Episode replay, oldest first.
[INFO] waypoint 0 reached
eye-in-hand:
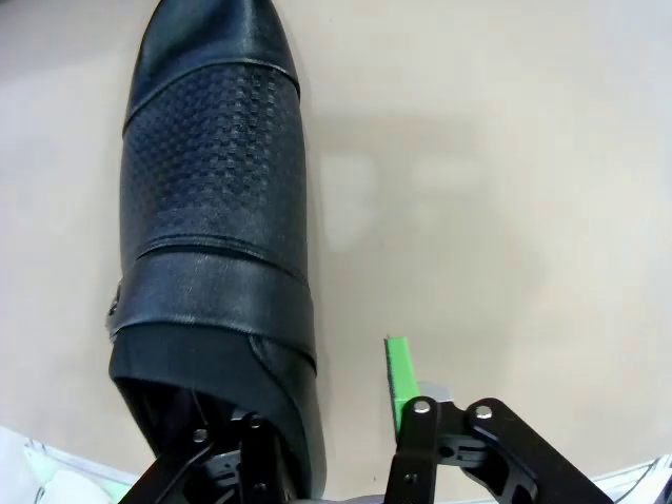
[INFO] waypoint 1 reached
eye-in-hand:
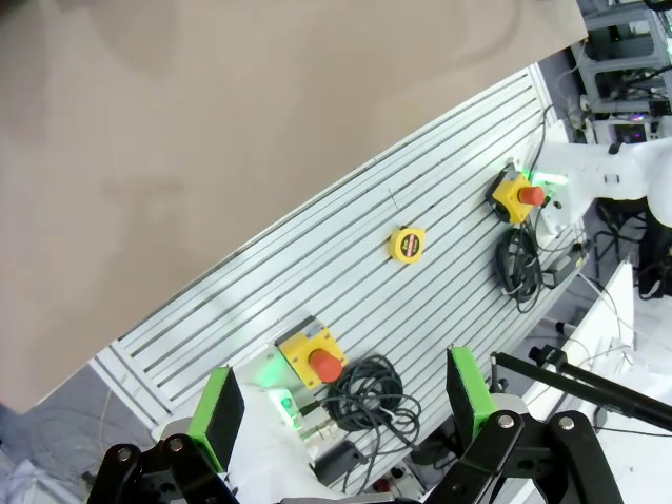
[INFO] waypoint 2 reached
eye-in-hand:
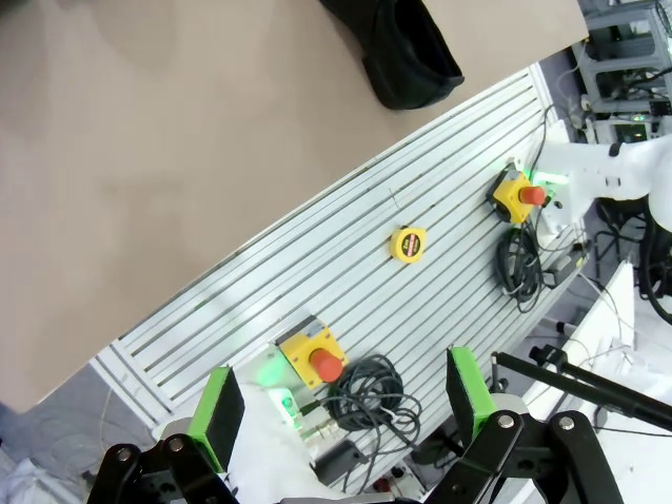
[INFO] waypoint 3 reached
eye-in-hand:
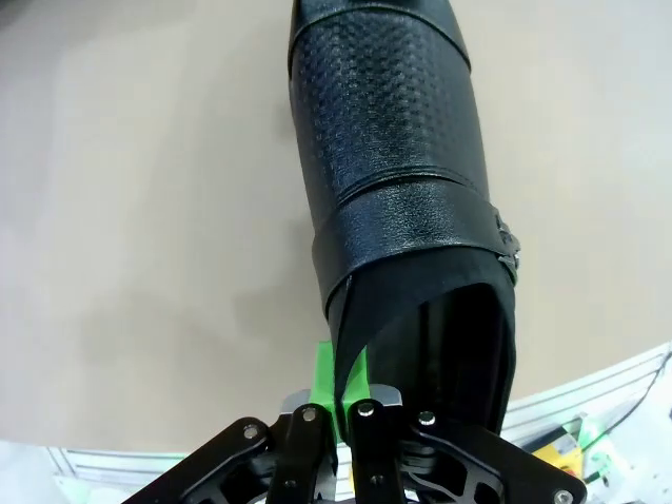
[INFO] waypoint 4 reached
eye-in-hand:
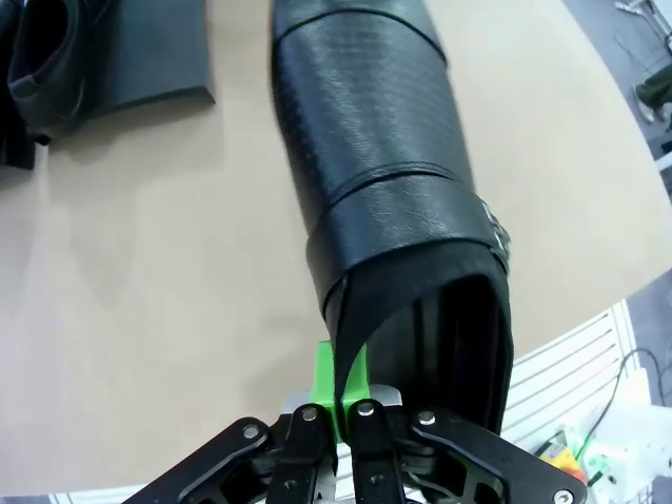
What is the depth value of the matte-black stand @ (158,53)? 32.4 cm
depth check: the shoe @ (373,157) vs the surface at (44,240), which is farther the surface at (44,240)
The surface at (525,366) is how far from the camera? 52.4 cm
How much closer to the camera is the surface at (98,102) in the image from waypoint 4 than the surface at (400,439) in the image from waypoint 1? 35.2 cm
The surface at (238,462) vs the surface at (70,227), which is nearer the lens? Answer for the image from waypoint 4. the surface at (238,462)
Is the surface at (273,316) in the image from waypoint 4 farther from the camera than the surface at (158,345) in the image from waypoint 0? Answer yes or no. yes
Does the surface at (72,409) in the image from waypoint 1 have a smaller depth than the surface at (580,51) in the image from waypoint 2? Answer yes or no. yes
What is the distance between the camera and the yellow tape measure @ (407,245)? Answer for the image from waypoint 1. 62.0 cm
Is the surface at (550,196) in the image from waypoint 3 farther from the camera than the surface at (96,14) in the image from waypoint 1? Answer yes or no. no
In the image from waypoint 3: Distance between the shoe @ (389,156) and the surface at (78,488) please 64.7 cm
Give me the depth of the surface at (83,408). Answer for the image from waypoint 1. 113.9 cm
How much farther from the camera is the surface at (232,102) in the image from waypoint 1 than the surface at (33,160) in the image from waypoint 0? 17.6 cm
